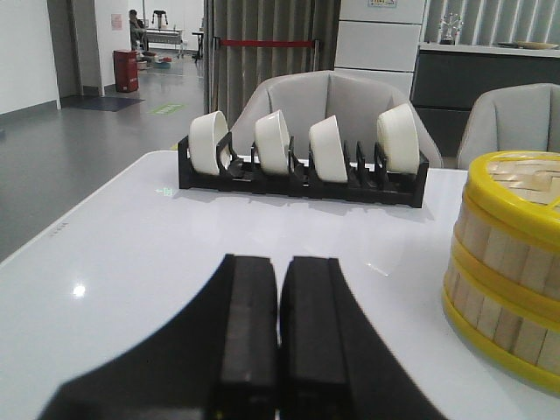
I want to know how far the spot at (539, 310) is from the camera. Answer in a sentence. It's roughly 338 mm from the lens.
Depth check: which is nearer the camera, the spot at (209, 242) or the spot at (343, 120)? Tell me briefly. Looks like the spot at (209, 242).
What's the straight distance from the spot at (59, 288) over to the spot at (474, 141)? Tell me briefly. Approximately 886 mm.
